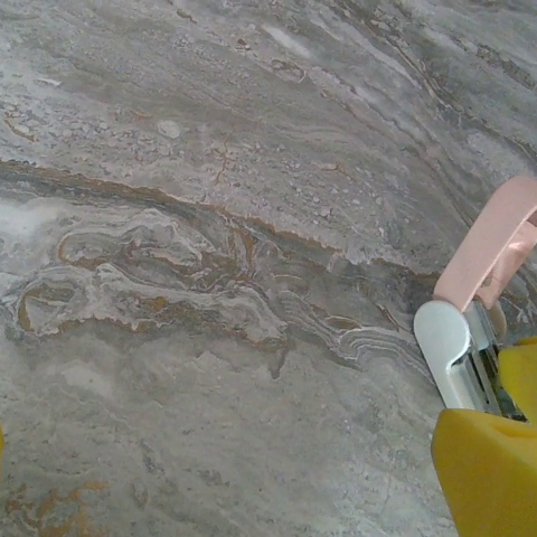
**Question:** Would the hand remain short of the pink stapler at (459, 327) following a 20 cm forward move along its axis? Answer in JSON.
**Answer:** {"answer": false}

**Question:** Left/right offset of the pink stapler at (459, 327) with respect to the end effector in cm? Answer in JSON. Count left as positive.
**Answer:** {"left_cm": -10.0}

